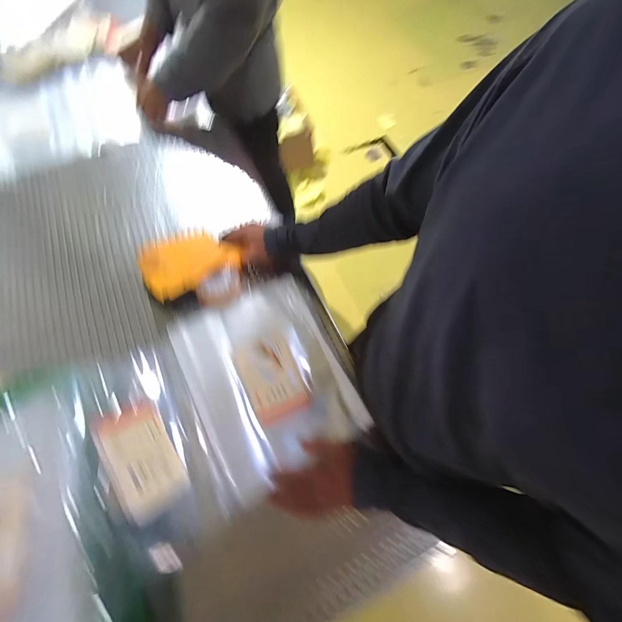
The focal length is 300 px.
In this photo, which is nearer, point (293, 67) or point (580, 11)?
point (580, 11)

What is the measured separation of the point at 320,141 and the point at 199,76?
1.303 meters

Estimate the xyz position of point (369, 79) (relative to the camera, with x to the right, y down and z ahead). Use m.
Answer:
(0.453, -1.779, 2.292)

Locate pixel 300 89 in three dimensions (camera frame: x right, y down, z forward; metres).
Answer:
(-0.071, -1.465, 1.973)

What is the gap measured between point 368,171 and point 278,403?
202.1 centimetres

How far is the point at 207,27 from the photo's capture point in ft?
2.172

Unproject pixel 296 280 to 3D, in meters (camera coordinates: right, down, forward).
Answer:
(-0.029, -0.060, 0.584)

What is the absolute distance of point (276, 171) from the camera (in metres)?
1.116

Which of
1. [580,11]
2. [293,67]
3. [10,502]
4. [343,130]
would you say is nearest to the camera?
[580,11]

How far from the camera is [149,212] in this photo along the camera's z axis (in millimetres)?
726

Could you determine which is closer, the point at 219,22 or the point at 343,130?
the point at 219,22

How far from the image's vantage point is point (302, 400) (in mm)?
501

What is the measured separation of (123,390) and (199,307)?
0.618 ft

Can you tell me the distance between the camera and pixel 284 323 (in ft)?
1.794

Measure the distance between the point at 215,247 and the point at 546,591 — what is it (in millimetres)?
648

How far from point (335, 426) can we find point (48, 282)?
650 mm

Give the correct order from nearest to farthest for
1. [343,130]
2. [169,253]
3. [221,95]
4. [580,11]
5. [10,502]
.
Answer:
[580,11] → [10,502] → [169,253] → [221,95] → [343,130]

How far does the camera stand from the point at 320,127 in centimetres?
192.6

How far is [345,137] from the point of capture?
2.024m

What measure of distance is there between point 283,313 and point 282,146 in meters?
1.553

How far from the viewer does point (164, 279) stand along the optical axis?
537 mm

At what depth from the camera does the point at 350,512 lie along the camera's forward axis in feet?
1.504

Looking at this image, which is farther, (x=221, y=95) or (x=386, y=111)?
(x=386, y=111)
